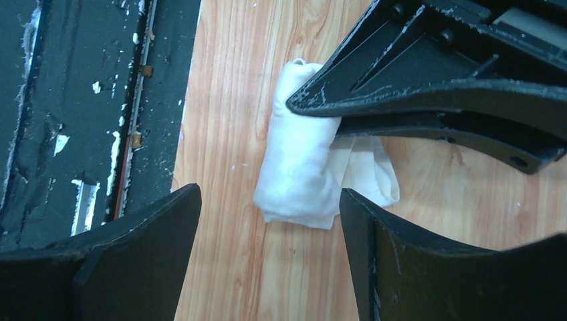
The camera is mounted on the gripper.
Prompt: How far back from the lens is pixel column 199, row 108?
Response: about 7.8 in

Prompt: depth of pixel column 196, row 97
Response: about 7.8 in

Prompt: between pixel column 519, row 165 and pixel column 57, row 98 which is further from camera
Response: pixel column 57, row 98

Prompt: What is the distance between pixel column 251, row 28 and pixel column 546, row 175, measured point to point?
Response: about 9.9 in

Prompt: How much distance separates the camera from pixel column 251, row 28?
Response: about 8.1 in

